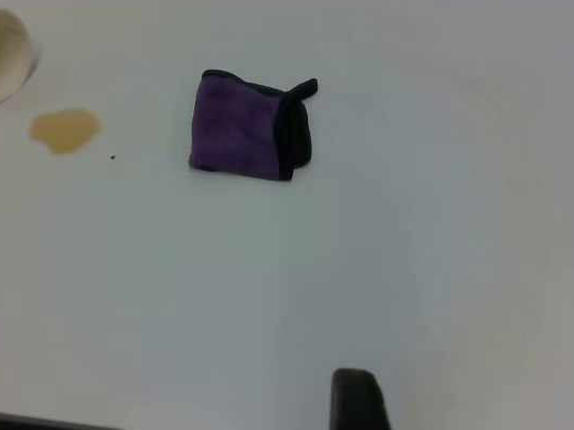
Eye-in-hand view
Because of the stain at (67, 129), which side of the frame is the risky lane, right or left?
Left
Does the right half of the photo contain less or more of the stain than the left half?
Less
